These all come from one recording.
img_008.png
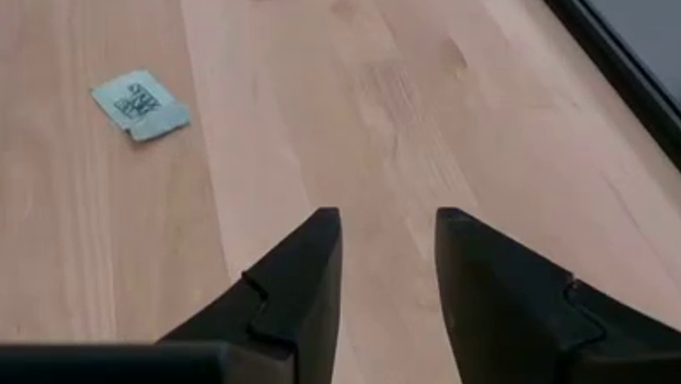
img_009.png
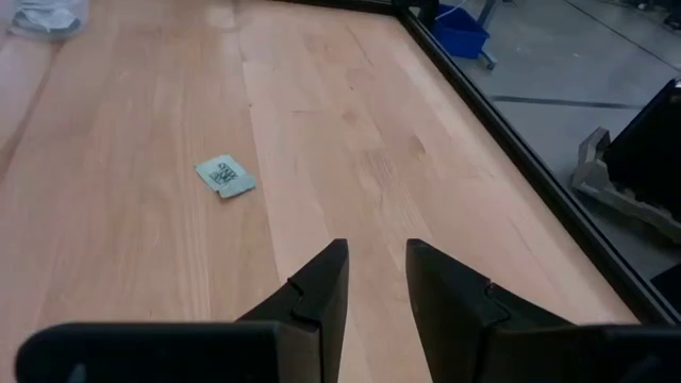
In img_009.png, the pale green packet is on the left.
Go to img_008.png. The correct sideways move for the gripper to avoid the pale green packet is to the right.
